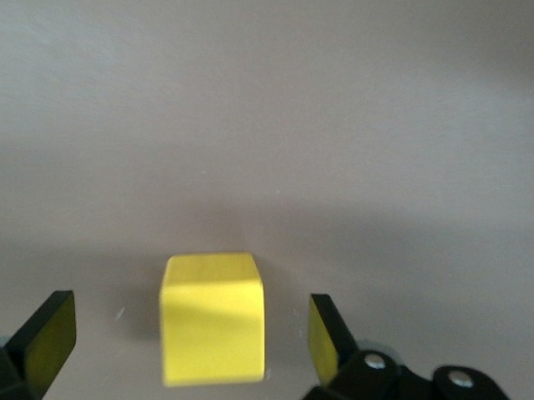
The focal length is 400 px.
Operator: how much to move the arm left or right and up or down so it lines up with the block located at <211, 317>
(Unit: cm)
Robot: right by 0.6 cm, then down by 2.0 cm
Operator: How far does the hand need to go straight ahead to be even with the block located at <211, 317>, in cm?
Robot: 2.6 cm
